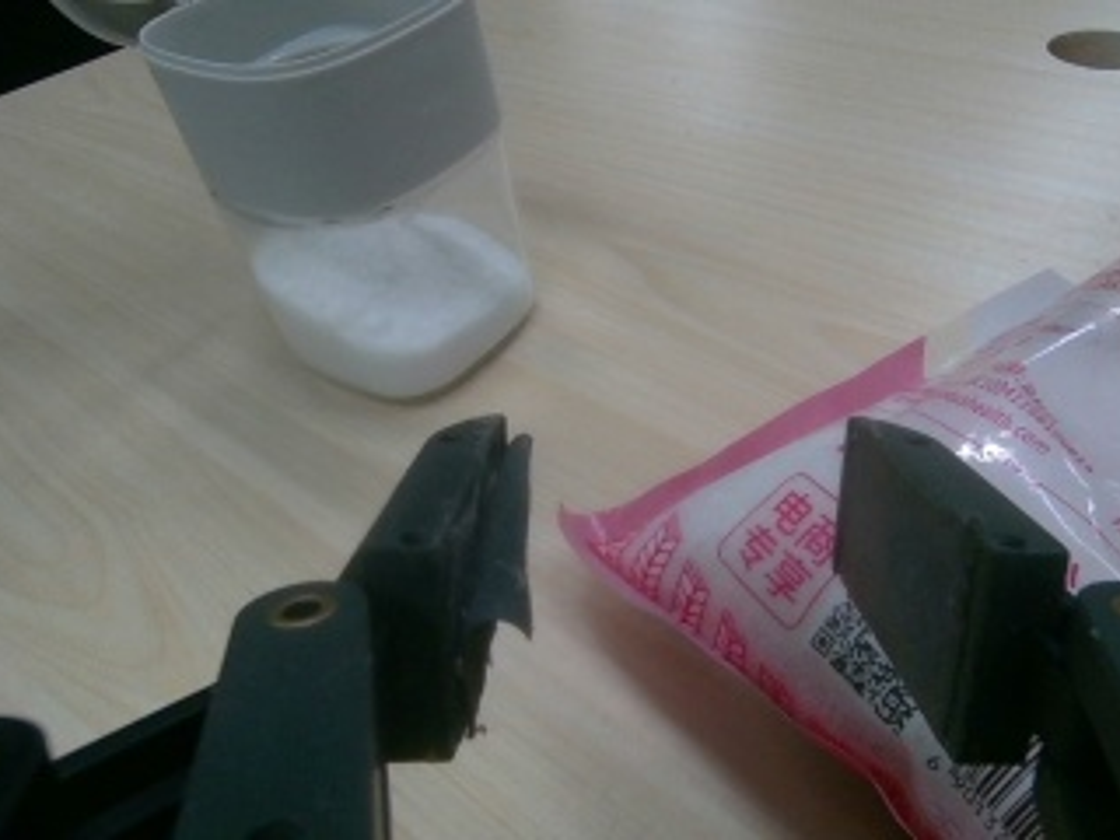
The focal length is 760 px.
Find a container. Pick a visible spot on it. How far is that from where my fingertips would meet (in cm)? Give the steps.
Where the fingertips would meet: pixel (664, 464), depth ≈ 11.2 cm
Container: pixel (355, 194), depth ≈ 18.6 cm
Ahead = object depth - fingertip depth = 18.6 - 11.2 = 7.4 cm
Right of the fingertips ≈ -7.0 cm
Down from the fingertips ≈ -6.2 cm
Distance = sqrt(ahead^2 + right^2 + down^2) = sqrt(7.4^2 + (-7.0)^2 + (-6.2)^2) = 11.9 cm
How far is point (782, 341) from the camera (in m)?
0.24
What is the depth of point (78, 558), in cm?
20.9
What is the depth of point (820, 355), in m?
0.24
